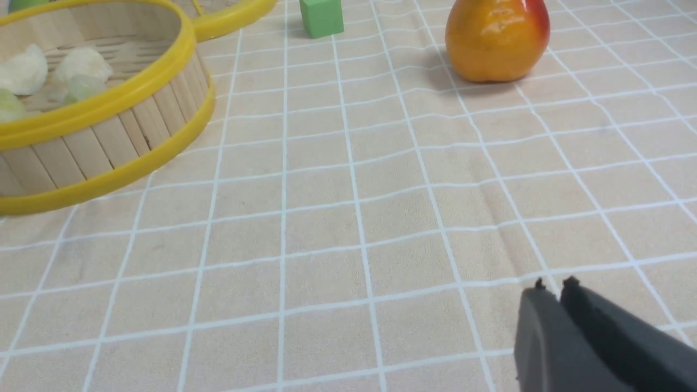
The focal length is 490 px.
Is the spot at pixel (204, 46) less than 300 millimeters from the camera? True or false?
False.
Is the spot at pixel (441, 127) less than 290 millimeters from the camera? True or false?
False.
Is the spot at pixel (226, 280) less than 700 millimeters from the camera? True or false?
True.
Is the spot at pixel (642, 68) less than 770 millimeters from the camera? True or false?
True.
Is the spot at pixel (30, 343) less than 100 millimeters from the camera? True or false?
False.
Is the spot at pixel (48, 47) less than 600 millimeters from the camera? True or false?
True.
